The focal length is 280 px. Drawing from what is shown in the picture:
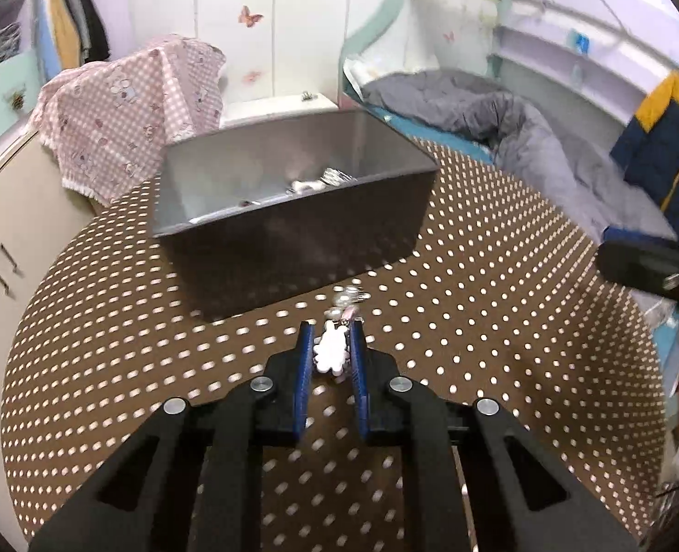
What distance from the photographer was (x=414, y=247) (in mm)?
180

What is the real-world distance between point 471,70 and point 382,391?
85.53 inches

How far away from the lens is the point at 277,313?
0.154 metres

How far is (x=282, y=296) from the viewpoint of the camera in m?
0.156

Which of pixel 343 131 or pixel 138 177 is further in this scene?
pixel 138 177

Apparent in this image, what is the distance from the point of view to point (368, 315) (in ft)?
0.510

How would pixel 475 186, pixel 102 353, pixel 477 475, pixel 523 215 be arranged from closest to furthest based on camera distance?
1. pixel 477 475
2. pixel 102 353
3. pixel 523 215
4. pixel 475 186

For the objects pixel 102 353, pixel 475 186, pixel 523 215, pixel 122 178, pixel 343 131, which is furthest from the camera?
pixel 122 178

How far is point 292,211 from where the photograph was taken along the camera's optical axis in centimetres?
11.4

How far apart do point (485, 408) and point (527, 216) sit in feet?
0.763

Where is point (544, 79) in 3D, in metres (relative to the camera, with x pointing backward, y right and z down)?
(-1.090, 1.290, -1.185)

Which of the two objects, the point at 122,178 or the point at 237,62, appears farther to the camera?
the point at 237,62

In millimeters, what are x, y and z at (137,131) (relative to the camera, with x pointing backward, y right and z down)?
(-599, -593, -417)

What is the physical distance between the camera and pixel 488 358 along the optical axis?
14.0 cm

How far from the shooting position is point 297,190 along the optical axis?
211 millimetres

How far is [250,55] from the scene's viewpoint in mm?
1074

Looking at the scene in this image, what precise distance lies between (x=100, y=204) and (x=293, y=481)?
1.074 metres

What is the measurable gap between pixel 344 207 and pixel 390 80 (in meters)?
1.382

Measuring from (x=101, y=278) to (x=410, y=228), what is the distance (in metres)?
0.219

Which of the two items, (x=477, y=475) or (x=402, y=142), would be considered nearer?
(x=477, y=475)

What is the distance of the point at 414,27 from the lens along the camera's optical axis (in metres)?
1.151

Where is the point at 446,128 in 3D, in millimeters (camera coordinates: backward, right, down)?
(-968, 431, -579)

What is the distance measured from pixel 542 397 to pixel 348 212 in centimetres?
15.1
